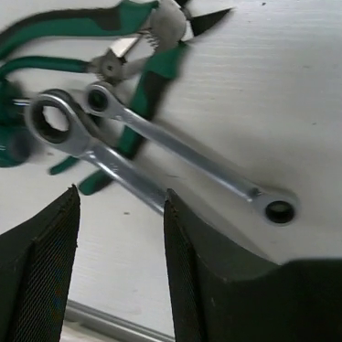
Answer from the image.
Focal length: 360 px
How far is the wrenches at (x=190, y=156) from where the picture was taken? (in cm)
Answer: approximately 21.3 centimeters
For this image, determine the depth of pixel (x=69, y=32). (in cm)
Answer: approximately 19.2 centimeters
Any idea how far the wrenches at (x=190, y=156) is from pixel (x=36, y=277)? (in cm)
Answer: approximately 14.1 centimeters
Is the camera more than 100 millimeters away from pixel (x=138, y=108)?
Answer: yes
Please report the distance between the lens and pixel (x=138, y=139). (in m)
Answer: approximately 0.216 meters
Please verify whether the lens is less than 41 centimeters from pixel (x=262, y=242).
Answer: yes
